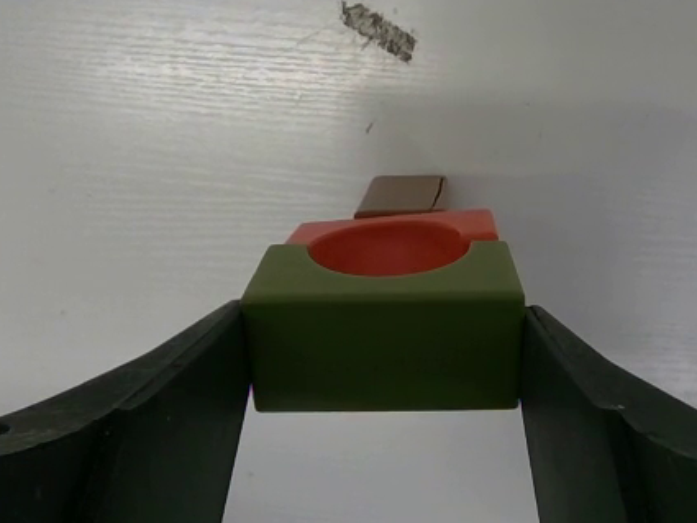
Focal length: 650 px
Judging from the image, how far is the brown block located at (399, 192) from the red block located at (396, 240)? In meters, please. No need to be exact. Number only.
0.06
how far is the green block located at (364, 309) from the point at (584, 274) in real life
In meters, please. No need to be exact. Number only.
0.15
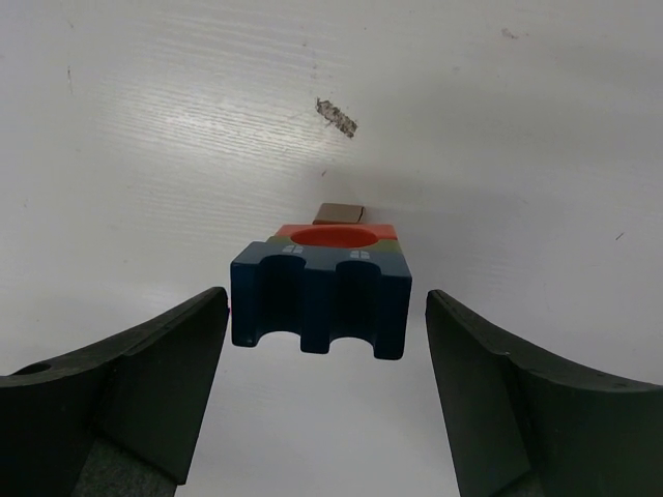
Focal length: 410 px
Judging from the image, how far is the blue notched block located at (319, 298) from the point at (421, 240)? In meters, please. No need to be exact. Number only.
0.16
how far is the point at (198, 354) from the point at (482, 279) in real life
In meters, please. No need to be exact. Number only.
0.22
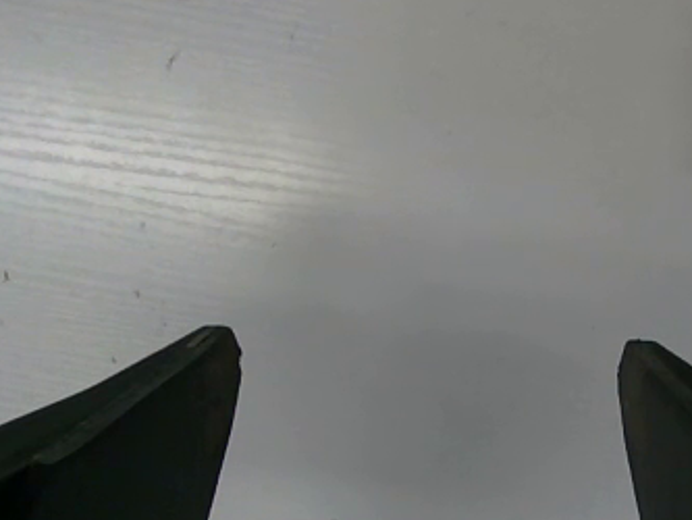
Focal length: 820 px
Judging from the image, how far is the point at (655, 175) from the table located at (312, 65)? In meters, please. No need to be exact. Number only.
0.16
how far is the point at (21, 132) from the point at (98, 227) in real life
In meters, please. No need to be exact. Number only.
0.05
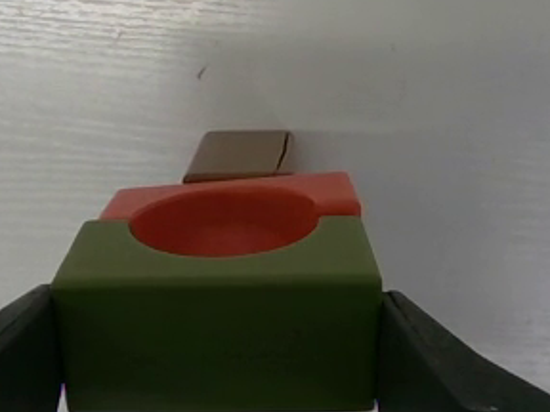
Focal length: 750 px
Judging from the image, how far is the green block located at (216, 359) from the brown block located at (239, 153)? In meters, please. No need to be exact. Number only.
0.09
how far is the red block located at (228, 212) from the point at (340, 52) in real life
In meters, please. No need to be exact. Number only.
0.09
